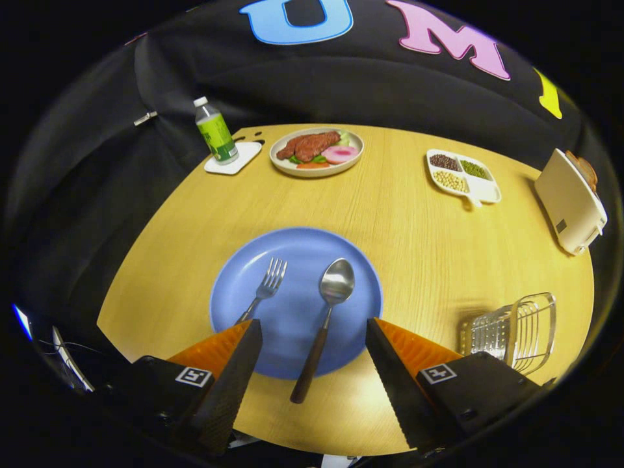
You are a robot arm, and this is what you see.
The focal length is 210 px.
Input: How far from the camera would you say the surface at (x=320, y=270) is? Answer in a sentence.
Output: The scene depth at the surface at (x=320, y=270) is 25.7cm.
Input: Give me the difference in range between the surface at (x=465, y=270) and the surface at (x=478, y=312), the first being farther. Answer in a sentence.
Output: The front-to-back separation from the surface at (x=478, y=312) back to the surface at (x=465, y=270) is 4.0cm.
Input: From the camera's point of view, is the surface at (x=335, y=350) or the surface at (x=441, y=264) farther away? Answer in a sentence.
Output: Comparing the surface at (x=335, y=350) and the surface at (x=441, y=264), the more distant object is the surface at (x=441, y=264).
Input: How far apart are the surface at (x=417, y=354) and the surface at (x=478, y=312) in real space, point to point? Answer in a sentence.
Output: The direct distance between the surface at (x=417, y=354) and the surface at (x=478, y=312) works out to 19.0cm.
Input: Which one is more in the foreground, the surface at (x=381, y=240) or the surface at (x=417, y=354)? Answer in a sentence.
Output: Comparing the surface at (x=381, y=240) with the surface at (x=417, y=354), the nearer to the camera is the surface at (x=417, y=354).
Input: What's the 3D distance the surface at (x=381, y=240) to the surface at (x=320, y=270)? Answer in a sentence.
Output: Measured in 3D, the distance from the surface at (x=381, y=240) to the surface at (x=320, y=270) is 9.7cm.
